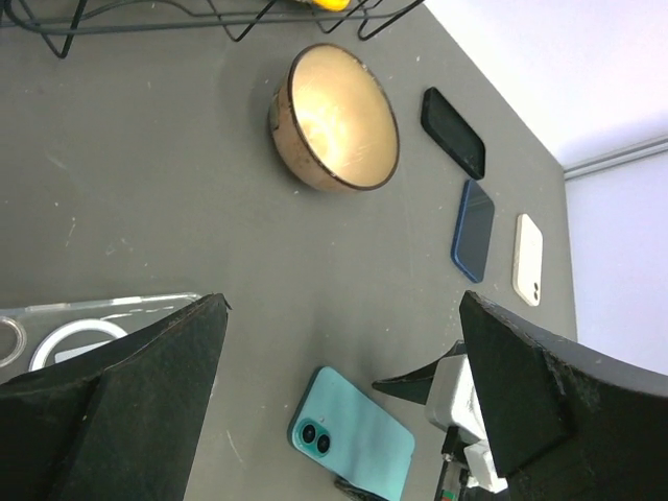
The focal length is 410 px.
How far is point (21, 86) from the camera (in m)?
0.244
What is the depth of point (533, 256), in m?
0.700
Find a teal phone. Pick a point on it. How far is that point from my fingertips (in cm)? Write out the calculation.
Where the fingertips would meet: pixel (341, 303), depth ≈ 14.9 cm
Teal phone: pixel (339, 427), depth ≈ 35.1 cm
Forward = object depth − fingertip depth = 35.1 − 14.9 = 20.2 cm
Right of the fingertips ≈ -0.1 cm
Down from the fingertips ≈ 13.3 cm
Straight-line distance = √(forward² + right² + down²) = √(20.2² + (-0.1)² + 13.3²) = 24.2 cm
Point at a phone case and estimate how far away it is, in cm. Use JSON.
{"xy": [527, 266], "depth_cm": 67.5}
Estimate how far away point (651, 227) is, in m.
0.819
